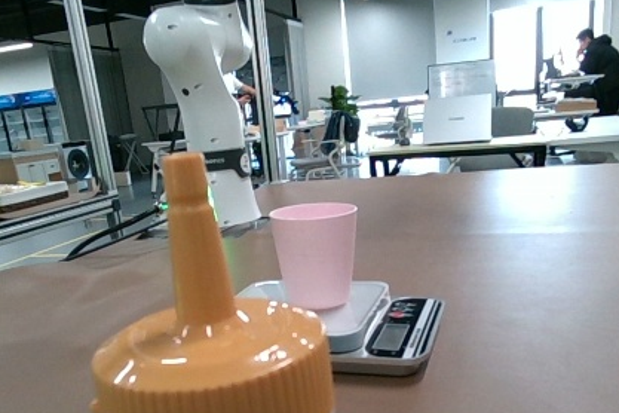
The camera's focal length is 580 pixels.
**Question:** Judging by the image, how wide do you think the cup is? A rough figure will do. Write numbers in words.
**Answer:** Sixty-five millimetres.

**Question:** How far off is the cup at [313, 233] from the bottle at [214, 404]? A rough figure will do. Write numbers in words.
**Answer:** Three hundred seventy-three millimetres.

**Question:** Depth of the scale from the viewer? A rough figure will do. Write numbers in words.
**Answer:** Four hundred eighty-four millimetres.

